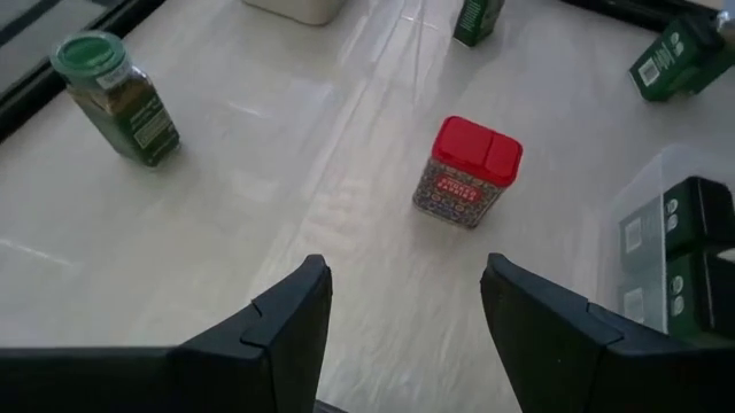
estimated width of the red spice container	6.0 cm
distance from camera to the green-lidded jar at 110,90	27.1 cm
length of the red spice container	8.8 cm
